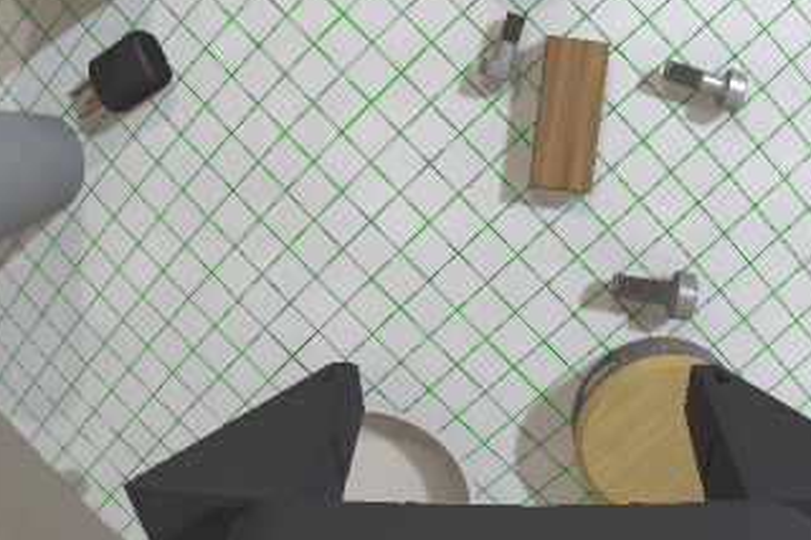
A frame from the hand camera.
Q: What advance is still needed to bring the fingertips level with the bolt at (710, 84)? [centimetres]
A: 19.4
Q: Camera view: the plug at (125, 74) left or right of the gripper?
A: left
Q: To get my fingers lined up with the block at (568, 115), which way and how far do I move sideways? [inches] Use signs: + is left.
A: -0.8
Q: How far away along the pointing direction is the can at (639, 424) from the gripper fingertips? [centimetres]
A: 12.9
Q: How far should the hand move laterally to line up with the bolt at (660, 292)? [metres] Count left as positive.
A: -0.063
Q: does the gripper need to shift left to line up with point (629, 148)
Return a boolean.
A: False
